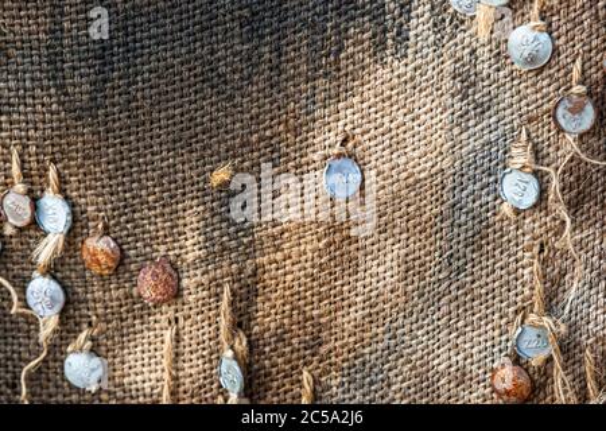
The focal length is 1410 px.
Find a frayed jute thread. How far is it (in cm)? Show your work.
Location: (552, 333)
Endpoints: (533, 247), (564, 403)
Size in the image = √((564 − 533)² + (403 − 247)²) = 159 px
Actual size ≈ 4.1 cm
Distance = focal length × actual size / size in the image = 1410 × 4.1 / 159 = 36.4 cm
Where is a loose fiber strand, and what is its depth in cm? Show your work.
Location: (169, 364)
Endpoints: (166, 403), (171, 322)
Size in the image = √((171 − 166)² + (403 − 322)²) = 81 px
Actual size ≈ 2.1 cm
Distance = focal length × actual size / size in the image = 1410 × 2.1 / 81 = 36.6 cm
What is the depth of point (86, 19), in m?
0.360
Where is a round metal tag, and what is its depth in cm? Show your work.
Location: (529, 47)
Endpoints: (509, 37), (548, 58)
Size in the image = √((548 − 509)² + (58 − 37)²) = 44 px
Actual size ≈ 1.1 cm
Distance = focal length × actual size / size in the image = 1410 × 1.1 / 44 = 35.3 cm
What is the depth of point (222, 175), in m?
0.366
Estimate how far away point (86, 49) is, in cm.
36.2
